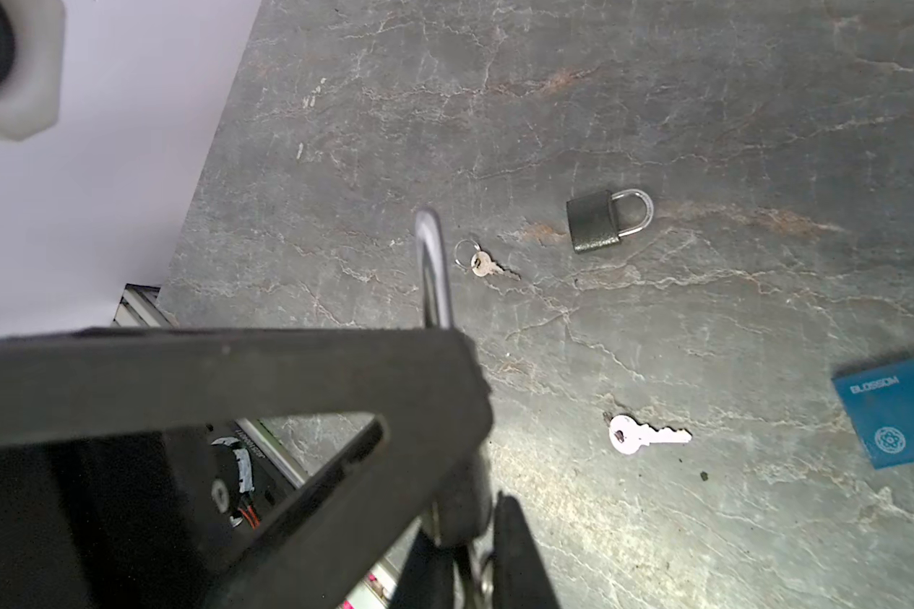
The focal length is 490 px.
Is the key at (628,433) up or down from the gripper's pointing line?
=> down
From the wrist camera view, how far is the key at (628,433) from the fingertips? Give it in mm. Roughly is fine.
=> 208
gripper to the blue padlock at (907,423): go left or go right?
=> right
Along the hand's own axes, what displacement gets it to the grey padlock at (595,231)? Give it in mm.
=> right: 78 / down: 37 / forward: 204
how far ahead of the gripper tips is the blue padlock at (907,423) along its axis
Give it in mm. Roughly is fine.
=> 88
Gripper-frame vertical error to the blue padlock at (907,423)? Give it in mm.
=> down: 68
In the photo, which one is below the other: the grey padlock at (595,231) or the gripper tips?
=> the gripper tips
